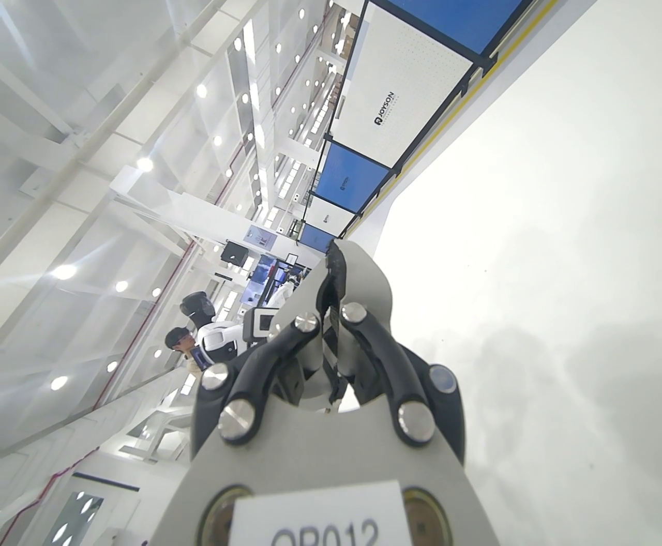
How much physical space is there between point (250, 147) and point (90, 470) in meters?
8.83

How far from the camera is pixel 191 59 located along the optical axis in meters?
4.58

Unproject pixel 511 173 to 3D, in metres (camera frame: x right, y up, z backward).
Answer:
(0.205, 0.101, -0.272)

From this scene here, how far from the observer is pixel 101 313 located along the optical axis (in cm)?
502.2

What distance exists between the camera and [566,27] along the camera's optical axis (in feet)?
3.75

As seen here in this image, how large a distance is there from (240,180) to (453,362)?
7.49 m

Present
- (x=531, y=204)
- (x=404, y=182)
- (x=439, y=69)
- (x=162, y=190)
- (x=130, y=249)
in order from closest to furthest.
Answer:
(x=531, y=204)
(x=439, y=69)
(x=404, y=182)
(x=162, y=190)
(x=130, y=249)

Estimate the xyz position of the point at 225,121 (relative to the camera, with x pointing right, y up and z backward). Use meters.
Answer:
(-2.825, 3.614, -5.962)

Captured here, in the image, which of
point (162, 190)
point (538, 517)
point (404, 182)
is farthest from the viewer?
point (162, 190)

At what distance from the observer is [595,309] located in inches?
6.01

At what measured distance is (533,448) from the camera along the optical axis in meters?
0.15

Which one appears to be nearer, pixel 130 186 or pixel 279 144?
pixel 130 186

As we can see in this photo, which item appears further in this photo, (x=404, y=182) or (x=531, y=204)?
(x=404, y=182)

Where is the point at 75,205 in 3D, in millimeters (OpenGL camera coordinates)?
(-4255, 918, -3744)

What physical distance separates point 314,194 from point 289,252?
6.142 feet

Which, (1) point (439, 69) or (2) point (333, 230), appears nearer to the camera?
(1) point (439, 69)

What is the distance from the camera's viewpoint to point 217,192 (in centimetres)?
655.7

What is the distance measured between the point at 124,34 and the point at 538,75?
6.36m

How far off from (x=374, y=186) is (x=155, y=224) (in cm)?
525.0

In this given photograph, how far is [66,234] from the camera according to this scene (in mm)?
3628

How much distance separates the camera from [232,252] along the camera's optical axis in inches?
208.87

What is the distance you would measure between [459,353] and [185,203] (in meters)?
5.71

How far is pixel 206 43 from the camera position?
15.215ft
